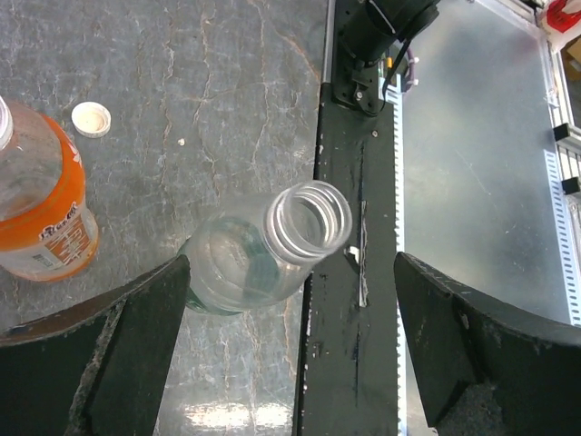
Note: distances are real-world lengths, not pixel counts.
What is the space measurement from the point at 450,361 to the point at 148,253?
279 mm

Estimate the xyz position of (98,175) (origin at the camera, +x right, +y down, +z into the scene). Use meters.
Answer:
(-0.176, -0.039, 0.314)

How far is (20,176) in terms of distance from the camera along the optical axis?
0.421 ft

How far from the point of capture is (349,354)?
1.228 feet

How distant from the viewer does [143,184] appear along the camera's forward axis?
32.9 cm

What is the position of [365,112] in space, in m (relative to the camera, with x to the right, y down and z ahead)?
(0.091, -0.140, 0.465)

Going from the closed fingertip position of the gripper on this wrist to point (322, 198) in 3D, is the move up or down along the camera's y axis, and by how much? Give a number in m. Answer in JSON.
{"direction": "up", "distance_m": 0.027}

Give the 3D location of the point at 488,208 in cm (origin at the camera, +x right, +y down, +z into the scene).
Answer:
(29.4, -1.7, 53.9)

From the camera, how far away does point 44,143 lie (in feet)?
0.453

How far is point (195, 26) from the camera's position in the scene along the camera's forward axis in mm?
397

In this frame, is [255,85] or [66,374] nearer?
[66,374]

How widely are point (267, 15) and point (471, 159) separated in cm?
36.5

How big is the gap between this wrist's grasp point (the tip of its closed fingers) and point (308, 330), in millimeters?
234

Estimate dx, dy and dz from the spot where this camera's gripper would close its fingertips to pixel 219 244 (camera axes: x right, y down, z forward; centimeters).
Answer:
(-3.5, -0.7, 2.0)

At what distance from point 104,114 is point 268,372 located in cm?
28.3

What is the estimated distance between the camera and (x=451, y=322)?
0.320 ft

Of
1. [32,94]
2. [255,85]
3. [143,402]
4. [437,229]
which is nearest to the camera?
[143,402]

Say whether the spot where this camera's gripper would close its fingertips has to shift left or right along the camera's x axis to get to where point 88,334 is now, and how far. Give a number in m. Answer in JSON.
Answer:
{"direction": "left", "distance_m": 0.044}

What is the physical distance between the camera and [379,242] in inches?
16.86

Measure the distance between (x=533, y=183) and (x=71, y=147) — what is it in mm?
682

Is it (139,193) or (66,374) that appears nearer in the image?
(66,374)

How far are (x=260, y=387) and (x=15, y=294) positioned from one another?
215 mm

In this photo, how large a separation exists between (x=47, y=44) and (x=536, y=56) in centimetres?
85.8

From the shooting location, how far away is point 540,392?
0.063 meters

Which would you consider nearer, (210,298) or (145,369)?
(145,369)

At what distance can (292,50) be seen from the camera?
0.451m

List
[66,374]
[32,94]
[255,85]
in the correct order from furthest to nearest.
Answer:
1. [255,85]
2. [32,94]
3. [66,374]
